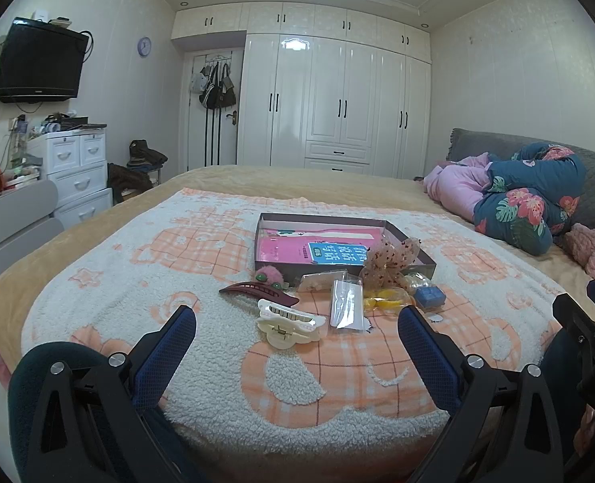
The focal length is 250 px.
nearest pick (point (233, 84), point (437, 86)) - Point (437, 86).
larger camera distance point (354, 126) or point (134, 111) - Point (354, 126).
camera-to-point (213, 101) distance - 281 cm.
